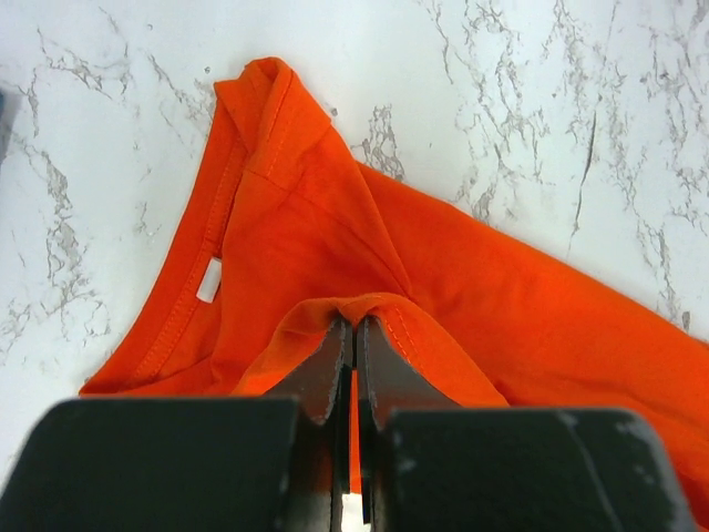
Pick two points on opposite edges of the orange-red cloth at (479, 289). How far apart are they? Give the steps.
Physical span ≈ 35.6 cm
Edges: (180, 226), (684, 333)
Apparent span = √((684 - 180)² + (333 - 226)²) = 515 px
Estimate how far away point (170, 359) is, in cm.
26.0
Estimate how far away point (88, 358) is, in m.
0.255
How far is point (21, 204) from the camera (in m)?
0.245
